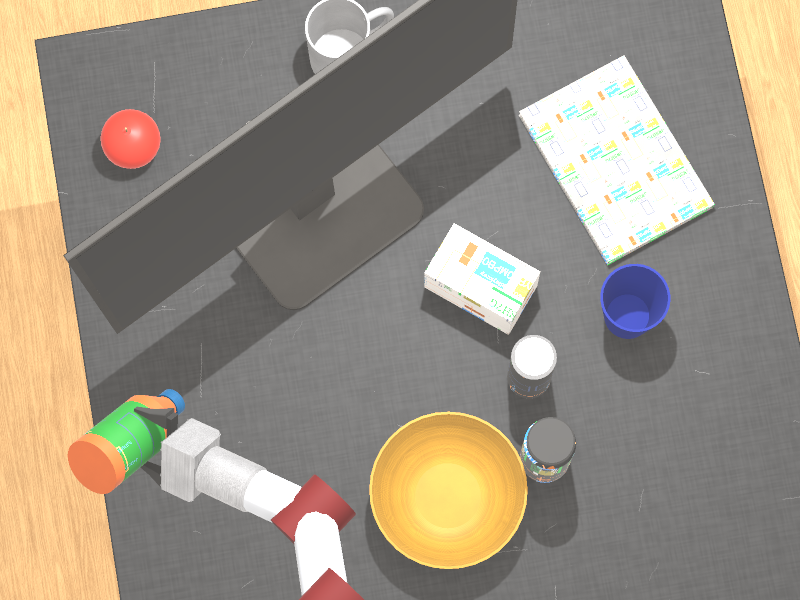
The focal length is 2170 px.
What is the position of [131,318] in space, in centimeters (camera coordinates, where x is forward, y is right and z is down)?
(251.4, -31.2, 2.1)

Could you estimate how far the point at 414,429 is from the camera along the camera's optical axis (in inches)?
101.81

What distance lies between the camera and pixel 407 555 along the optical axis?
2.539 metres

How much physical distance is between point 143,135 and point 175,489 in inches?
22.71

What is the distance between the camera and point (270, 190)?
2443 mm

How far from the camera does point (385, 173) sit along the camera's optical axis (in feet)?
8.828

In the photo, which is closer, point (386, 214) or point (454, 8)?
point (454, 8)

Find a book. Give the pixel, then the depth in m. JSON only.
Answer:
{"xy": [616, 160], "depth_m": 2.684}

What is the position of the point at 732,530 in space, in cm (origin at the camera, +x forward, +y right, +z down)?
(259.8, 39.9, 27.7)

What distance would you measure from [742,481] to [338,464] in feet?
1.601

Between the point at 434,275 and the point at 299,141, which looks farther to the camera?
the point at 434,275

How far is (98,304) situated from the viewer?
238.1 cm

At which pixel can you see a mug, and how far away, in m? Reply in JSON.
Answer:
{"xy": [338, 29], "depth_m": 2.739}

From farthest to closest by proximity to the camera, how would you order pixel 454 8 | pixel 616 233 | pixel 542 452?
pixel 616 233 > pixel 542 452 > pixel 454 8

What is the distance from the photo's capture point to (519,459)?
8.406 feet

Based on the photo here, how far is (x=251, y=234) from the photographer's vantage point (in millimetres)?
2549

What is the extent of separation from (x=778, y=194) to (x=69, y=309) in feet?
3.753

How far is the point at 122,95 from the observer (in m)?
2.728

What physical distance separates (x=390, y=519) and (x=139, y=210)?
577mm
